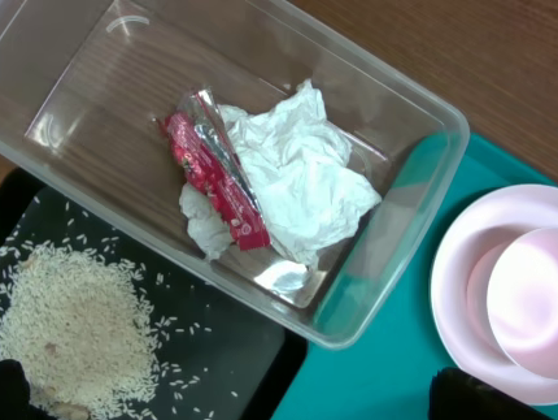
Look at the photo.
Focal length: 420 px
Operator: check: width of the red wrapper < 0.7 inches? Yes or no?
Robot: no
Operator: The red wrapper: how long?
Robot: 4.9 inches
